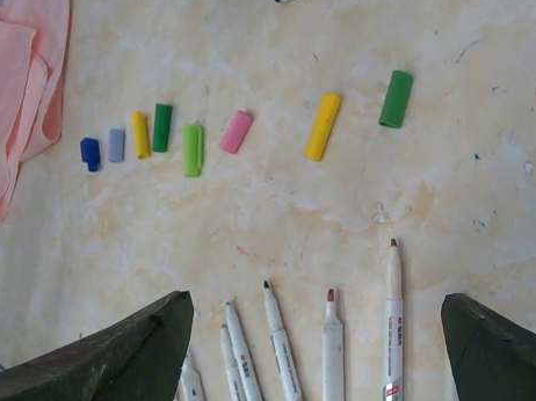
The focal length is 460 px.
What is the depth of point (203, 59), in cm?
36.6
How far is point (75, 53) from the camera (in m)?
0.493
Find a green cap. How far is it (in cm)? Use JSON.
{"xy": [402, 80], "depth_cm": 25.3}
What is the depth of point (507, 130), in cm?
22.5
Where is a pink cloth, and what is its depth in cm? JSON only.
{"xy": [24, 33], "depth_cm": 55.9}
